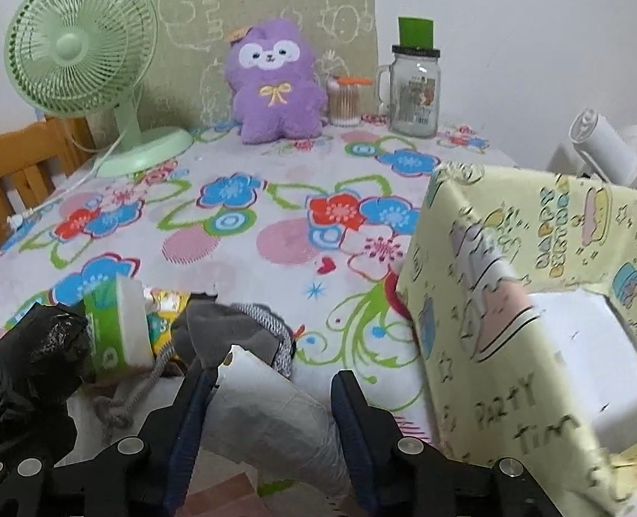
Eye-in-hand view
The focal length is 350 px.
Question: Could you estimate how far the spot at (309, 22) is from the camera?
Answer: Around 0.498 m.

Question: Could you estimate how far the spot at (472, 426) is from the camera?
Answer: Around 0.110 m.

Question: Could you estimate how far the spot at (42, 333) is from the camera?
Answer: Around 0.099 m.

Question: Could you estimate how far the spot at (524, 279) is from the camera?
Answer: Around 0.199 m.

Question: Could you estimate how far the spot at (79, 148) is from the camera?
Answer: Around 0.529 m.

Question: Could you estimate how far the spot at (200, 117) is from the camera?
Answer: Around 0.582 m.

